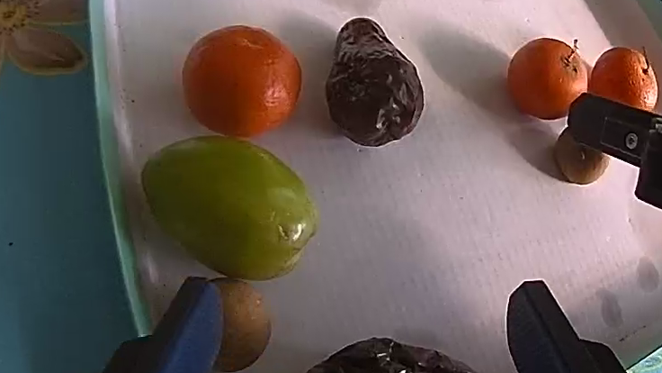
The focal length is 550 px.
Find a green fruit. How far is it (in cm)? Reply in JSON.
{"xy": [237, 206], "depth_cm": 14.1}
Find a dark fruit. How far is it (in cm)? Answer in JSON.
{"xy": [372, 88], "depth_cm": 17.9}
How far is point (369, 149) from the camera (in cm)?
20.3
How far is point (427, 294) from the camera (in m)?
0.183
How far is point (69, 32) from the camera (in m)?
0.190
